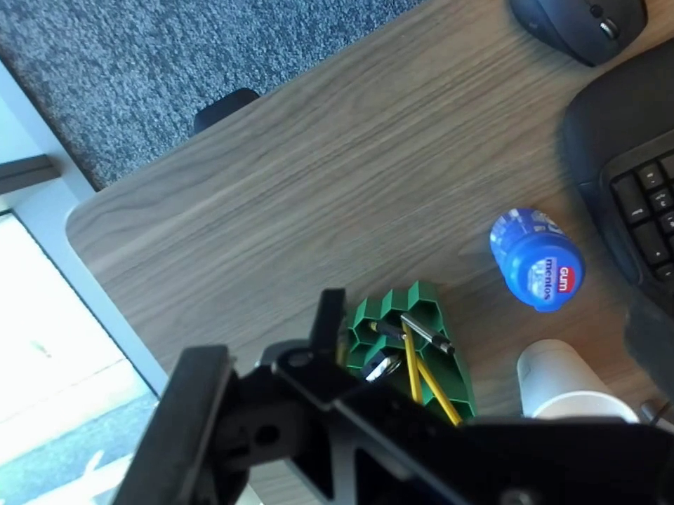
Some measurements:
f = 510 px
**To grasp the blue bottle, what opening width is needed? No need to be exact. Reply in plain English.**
The blue bottle: about 5 cm.

